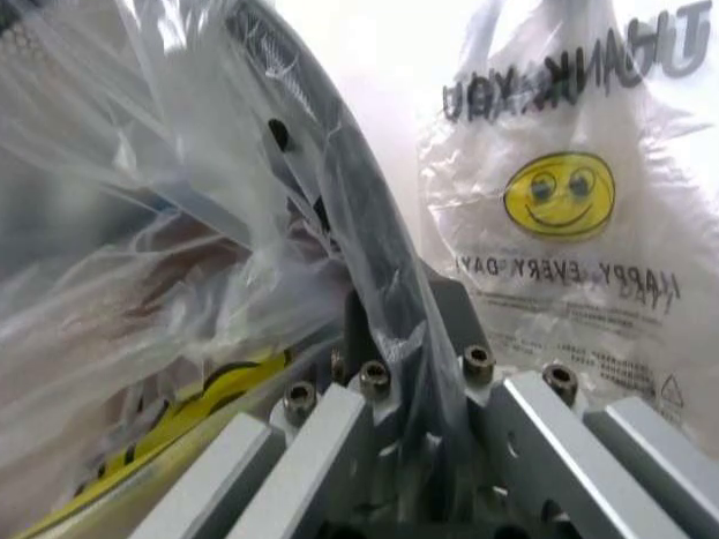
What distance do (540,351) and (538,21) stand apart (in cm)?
24.6

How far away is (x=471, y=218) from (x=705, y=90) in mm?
213

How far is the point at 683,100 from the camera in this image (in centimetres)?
26.9

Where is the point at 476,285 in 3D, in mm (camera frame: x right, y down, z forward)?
(135, 14, 436)

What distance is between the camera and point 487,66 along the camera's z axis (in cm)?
40.3

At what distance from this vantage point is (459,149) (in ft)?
1.420

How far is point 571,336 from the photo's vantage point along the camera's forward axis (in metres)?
0.368

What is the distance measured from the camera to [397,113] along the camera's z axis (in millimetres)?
514

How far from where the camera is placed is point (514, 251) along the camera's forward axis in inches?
16.02

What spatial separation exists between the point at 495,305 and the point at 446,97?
0.186 m

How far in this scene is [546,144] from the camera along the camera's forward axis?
375 millimetres

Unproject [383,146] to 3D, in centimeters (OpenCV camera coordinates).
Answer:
(3.5, -13.2, 53.8)

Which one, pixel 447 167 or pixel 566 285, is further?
pixel 447 167

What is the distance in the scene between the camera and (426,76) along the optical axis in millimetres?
453

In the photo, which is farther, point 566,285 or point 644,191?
point 566,285

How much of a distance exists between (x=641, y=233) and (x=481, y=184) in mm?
159

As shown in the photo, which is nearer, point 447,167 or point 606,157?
point 606,157
